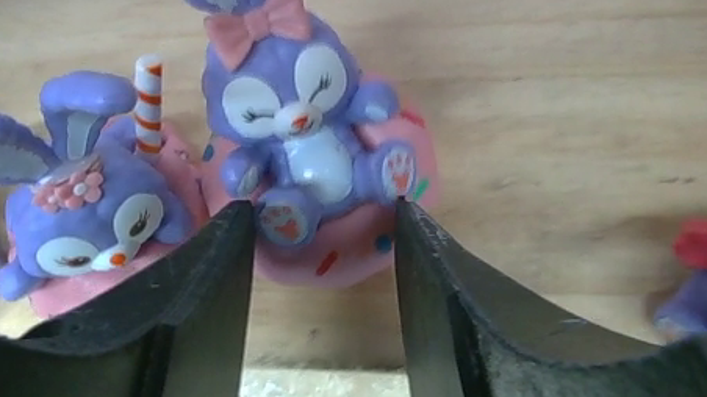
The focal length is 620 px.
<question>Give the horizontal offset in the image from the fingertips to the red bow near <282, 17>.</question>
<answer>0.8 cm to the left</answer>
<question>How far is the bunny near <287, 91> laterally from where the fingertips are?</question>
<answer>0.8 cm to the left</answer>
<question>Along the gripper's pointing direction, would the red bow near <282, 17> lie beyond a 0.96 cm advance?</question>
<answer>yep</answer>
